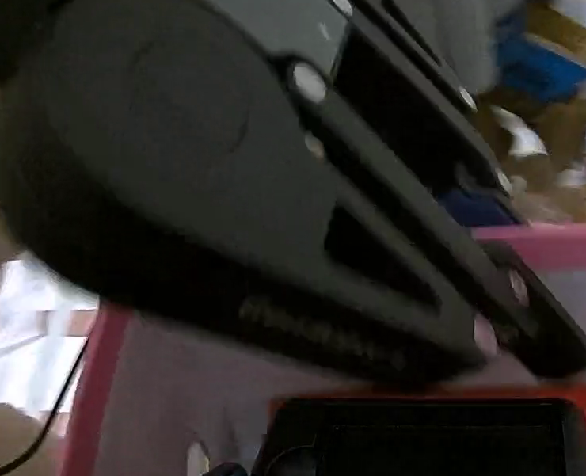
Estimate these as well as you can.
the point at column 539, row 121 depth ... 1049 mm.
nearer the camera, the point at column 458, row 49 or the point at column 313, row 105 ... The point at column 313, row 105.
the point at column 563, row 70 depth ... 983 mm.
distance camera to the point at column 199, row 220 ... 65 mm.
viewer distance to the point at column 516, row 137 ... 1023 mm.
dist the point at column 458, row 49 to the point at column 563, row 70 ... 299 mm.
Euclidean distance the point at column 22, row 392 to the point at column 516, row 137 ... 1259 mm.
